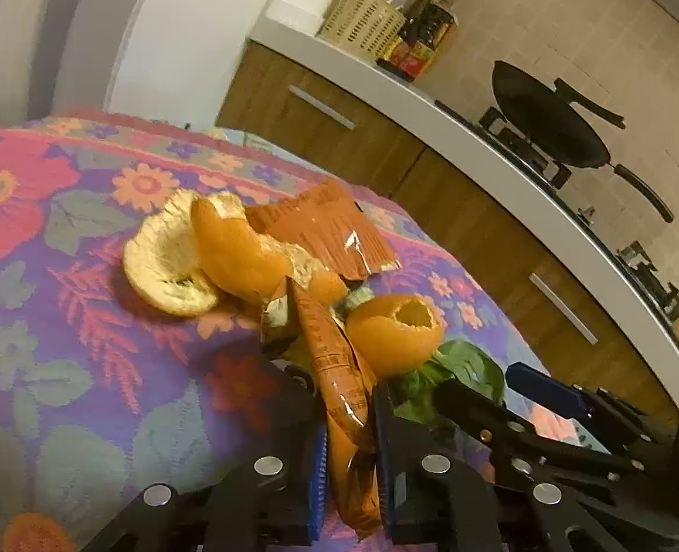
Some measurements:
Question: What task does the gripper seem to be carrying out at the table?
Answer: Clearing away food waste

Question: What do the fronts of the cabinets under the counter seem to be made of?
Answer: Wood or wood-look board

Question: Work out how far the cupped peel located at (396,329) is from the camera's viewpoint. Answer in cm.
Answer: From where the picture was taken, the cupped peel located at (396,329) is about 15.5 cm away.

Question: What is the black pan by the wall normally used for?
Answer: Cooking food

Question: Find which of the spot at pixel (628,301) and the long orange snack wrapper located at (340,382) lies farther from the camera.
Answer: Between the spot at pixel (628,301) and the long orange snack wrapper located at (340,382), the more distant from the lens is the spot at pixel (628,301).

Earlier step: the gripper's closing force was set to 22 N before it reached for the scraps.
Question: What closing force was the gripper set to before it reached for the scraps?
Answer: The gripper's closing force was set to 22 N.

Question: Determine the additional camera distance of the spot at pixel (454,443) over the spot at pixel (288,423). Answer in cm.
Answer: The distance from the camera to the spot at pixel (454,443) minus the distance to the spot at pixel (288,423) comes out to 3.1 cm.

Question: Distance of the spot at pixel (576,459) from the lens, in cm?
Answer: The camera is separated from the spot at pixel (576,459) by 9.8 cm.

